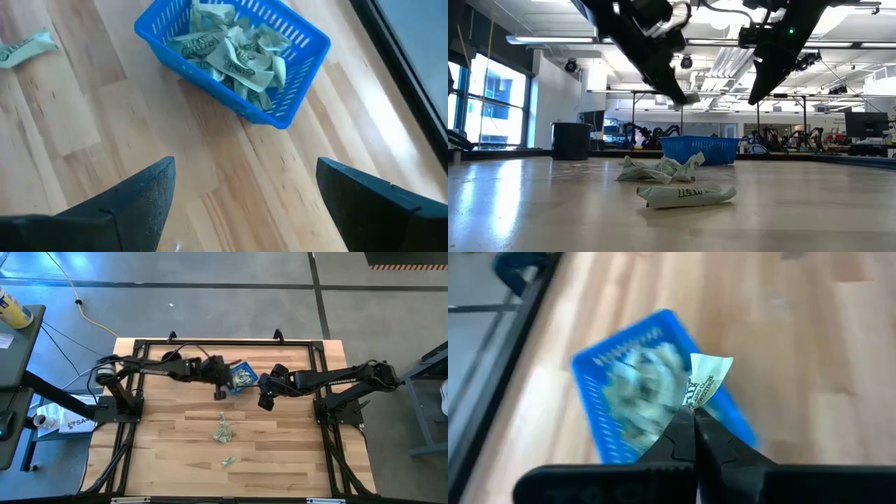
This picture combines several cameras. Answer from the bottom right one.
how far left-right is the blue basket @ 591,363 relative to the hand
Use cm.
=> left: 9.3 cm
What's the depth of the blue basket @ 591,363 in this frame, in cm?
=> ~22.8 cm
